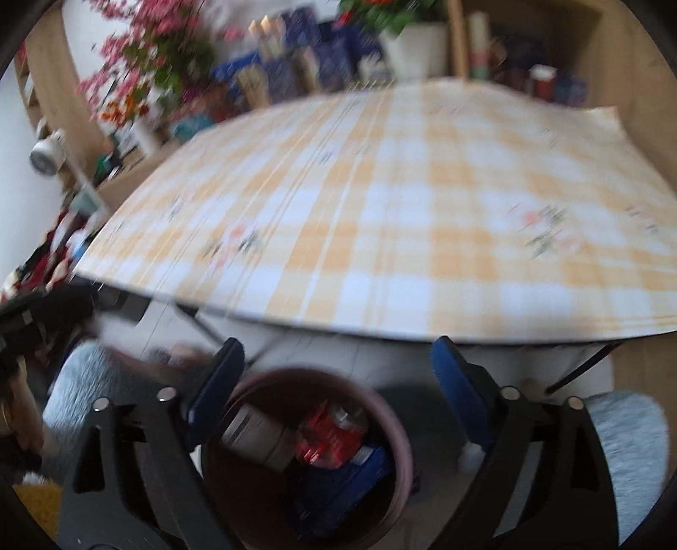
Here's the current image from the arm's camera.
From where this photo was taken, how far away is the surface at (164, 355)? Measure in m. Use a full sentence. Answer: From where the picture was taken, the surface at (164, 355) is about 0.447 m away.
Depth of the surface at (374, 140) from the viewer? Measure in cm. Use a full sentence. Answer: The distance from the camera to the surface at (374, 140) is 31.0 cm.
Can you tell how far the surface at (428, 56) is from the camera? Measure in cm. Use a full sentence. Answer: The surface at (428, 56) has a depth from the camera of 42.1 cm.
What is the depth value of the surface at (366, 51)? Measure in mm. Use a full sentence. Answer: The distance from the camera to the surface at (366, 51) is 608 mm.
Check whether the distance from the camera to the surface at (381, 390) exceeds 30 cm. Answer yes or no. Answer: Yes
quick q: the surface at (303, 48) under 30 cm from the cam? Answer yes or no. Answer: No
